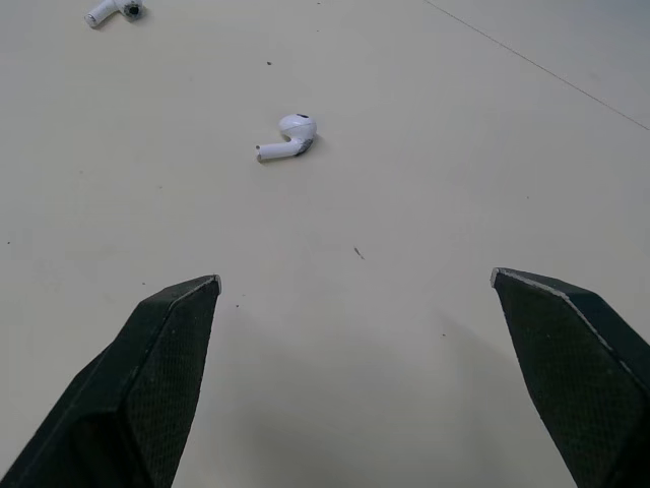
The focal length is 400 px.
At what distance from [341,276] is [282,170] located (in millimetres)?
55

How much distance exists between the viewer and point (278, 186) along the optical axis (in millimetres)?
165

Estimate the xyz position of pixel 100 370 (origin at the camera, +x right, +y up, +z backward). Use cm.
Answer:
(-3.5, -1.9, -6.1)

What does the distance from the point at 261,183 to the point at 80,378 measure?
11.4cm

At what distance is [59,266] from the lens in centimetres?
13.6

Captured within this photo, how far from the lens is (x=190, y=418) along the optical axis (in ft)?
0.265

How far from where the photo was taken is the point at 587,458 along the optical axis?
67 millimetres

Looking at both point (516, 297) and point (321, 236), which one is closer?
point (516, 297)

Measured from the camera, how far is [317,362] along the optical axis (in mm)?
119

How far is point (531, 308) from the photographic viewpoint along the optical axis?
0.281ft

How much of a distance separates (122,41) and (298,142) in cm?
11.2

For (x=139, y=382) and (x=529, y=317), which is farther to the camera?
(x=529, y=317)

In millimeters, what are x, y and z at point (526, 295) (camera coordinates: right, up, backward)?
(45, -11, -88)

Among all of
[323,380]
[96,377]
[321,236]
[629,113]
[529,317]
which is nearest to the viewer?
[96,377]

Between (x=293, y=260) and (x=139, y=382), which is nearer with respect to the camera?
(x=139, y=382)

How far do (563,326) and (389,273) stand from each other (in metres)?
0.078

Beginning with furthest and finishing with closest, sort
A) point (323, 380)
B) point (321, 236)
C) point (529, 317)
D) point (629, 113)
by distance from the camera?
point (629, 113)
point (321, 236)
point (323, 380)
point (529, 317)

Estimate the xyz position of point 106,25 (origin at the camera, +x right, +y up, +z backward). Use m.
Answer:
(-0.115, 0.114, -0.201)

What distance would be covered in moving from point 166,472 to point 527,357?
0.076 meters

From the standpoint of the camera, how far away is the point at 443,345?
0.122 meters

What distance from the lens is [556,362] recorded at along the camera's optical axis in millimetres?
76

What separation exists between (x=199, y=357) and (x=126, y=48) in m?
0.180

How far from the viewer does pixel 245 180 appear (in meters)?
0.164
